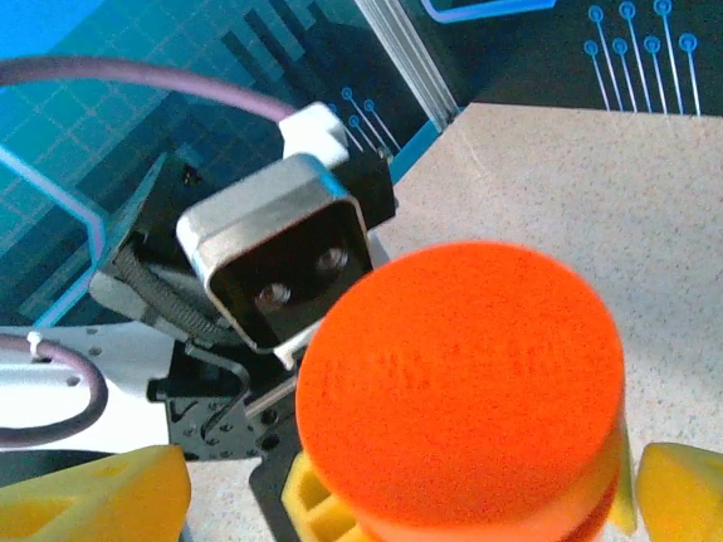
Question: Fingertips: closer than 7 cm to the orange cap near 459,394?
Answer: Yes

